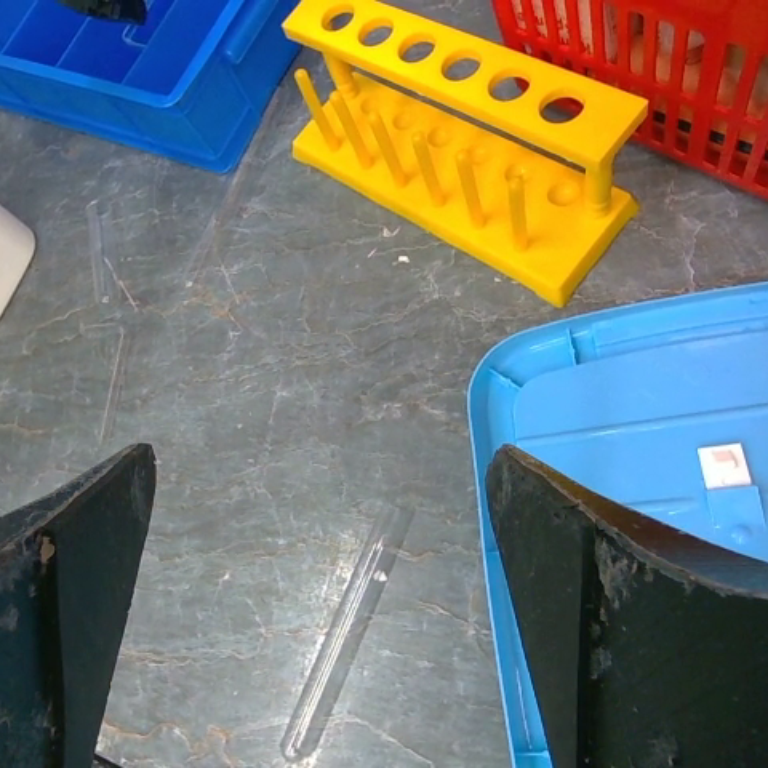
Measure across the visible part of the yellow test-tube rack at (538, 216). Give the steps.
Physical span ≈ 21.9 cm
Opposite edges: (302, 90), (633, 214)
Span in the image = √((633 − 302)² + (214 − 90)²) = 353 px
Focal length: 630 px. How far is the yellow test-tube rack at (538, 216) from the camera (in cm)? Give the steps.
Distance = focal length × physical span ÷ span in the image = 630 × 21.9 ÷ 353 = 39.1 cm
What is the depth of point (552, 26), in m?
0.337
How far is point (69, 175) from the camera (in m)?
0.564
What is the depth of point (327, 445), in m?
0.394
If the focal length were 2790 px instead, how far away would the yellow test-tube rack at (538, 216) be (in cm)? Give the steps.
Distance = focal length × physical span ÷ span in the image = 2790 × 21.9 ÷ 353 = 173.1 cm
